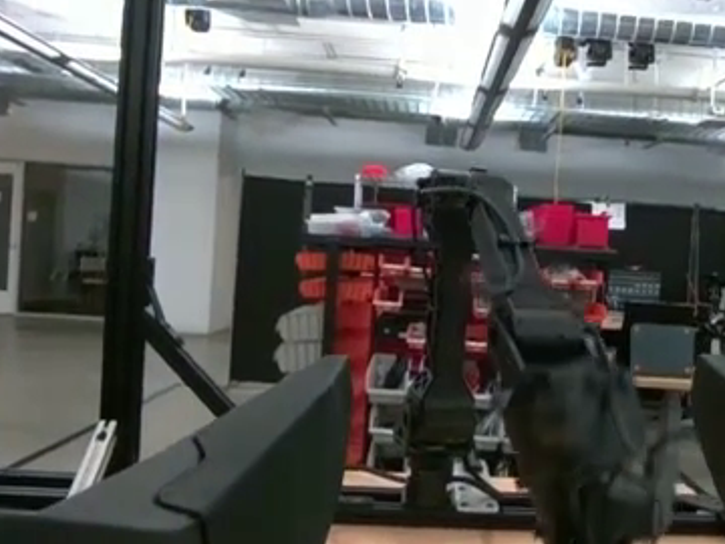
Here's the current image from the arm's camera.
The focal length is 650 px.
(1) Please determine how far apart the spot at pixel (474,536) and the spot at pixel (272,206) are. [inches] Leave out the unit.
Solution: 174.5
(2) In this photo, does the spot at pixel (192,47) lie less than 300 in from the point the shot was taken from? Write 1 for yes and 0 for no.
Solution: 1
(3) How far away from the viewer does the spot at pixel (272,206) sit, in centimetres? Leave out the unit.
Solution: 501.8
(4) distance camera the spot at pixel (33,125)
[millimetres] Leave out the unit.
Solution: 5743
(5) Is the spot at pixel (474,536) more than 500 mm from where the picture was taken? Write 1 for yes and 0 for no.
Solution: 1
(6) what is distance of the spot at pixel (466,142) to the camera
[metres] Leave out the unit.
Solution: 5.423
